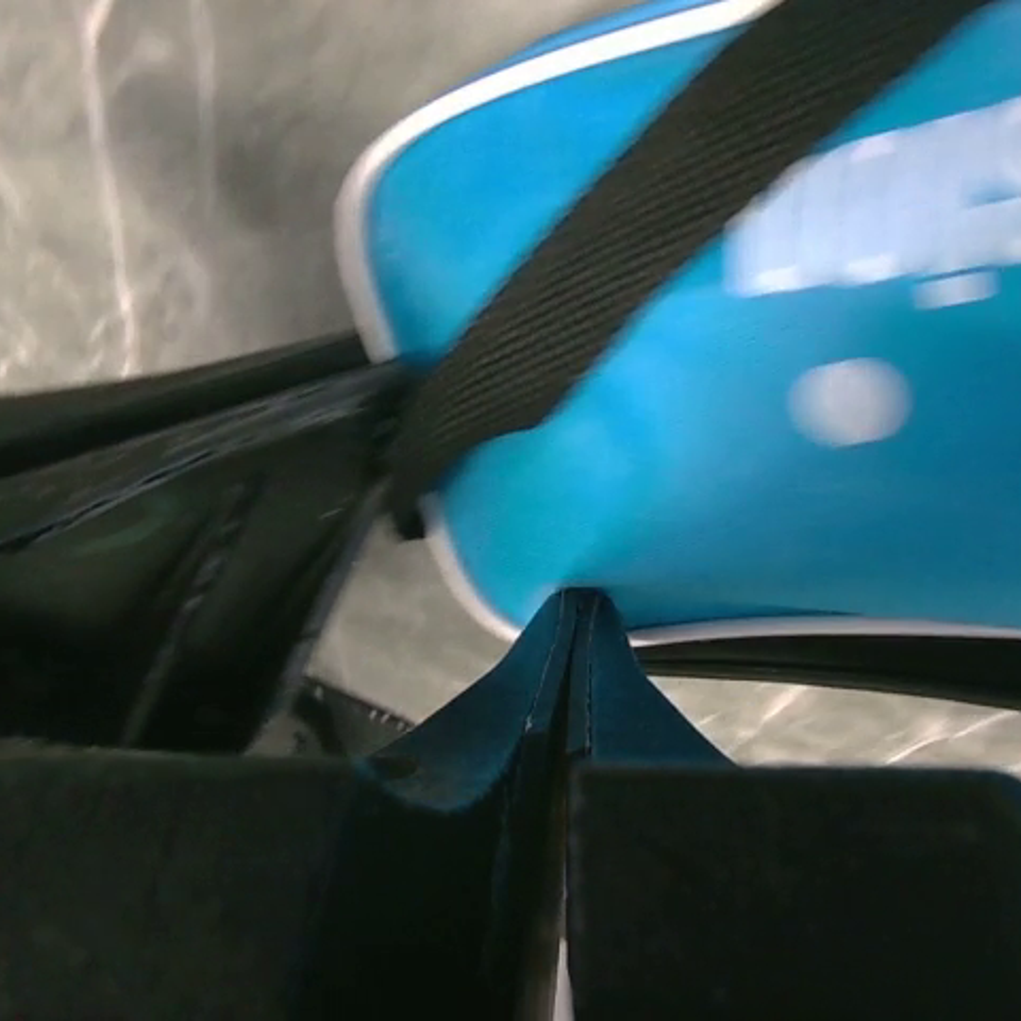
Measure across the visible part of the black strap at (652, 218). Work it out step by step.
Real size ≈ 1.6 cm
Edge pixels: (608, 170), (690, 259)
Apparent size = √((690 − 608)² + (259 − 170)²) = 121 px
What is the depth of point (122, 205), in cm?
19.5
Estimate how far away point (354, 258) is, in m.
0.140
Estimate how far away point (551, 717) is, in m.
0.089
